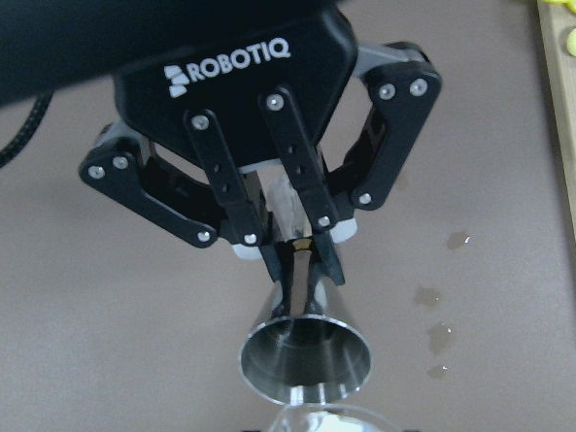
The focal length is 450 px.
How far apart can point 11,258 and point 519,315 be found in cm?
43.8

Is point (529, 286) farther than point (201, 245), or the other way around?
point (529, 286)

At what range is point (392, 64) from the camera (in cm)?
14.9

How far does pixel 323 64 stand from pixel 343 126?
227mm

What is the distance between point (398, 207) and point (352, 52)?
23.8 cm

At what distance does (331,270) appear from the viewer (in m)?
0.20

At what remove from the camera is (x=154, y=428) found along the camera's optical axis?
15.79 inches

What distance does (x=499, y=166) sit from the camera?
35.3cm

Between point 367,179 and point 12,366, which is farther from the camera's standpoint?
point 12,366

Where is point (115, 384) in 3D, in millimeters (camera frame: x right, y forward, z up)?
(-154, 402, -150)

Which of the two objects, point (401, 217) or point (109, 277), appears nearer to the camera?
point (401, 217)

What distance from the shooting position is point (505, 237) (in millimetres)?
356

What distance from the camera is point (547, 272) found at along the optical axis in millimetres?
354

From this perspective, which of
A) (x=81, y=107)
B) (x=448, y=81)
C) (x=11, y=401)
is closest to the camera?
(x=448, y=81)

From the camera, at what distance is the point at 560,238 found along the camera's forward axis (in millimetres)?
351

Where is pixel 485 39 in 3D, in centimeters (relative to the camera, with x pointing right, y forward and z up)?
(15.4, 34.8, 13.9)

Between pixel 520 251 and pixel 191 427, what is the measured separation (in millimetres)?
314

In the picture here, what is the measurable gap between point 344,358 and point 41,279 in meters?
0.33

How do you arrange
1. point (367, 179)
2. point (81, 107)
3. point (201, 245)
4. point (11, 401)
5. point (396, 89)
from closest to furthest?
point (396, 89), point (367, 179), point (201, 245), point (81, 107), point (11, 401)

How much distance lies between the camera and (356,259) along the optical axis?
371mm

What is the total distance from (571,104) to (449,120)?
86mm

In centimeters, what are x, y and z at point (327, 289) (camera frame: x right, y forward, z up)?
(1.6, 17.8, -2.9)

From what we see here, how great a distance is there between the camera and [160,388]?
39.8cm
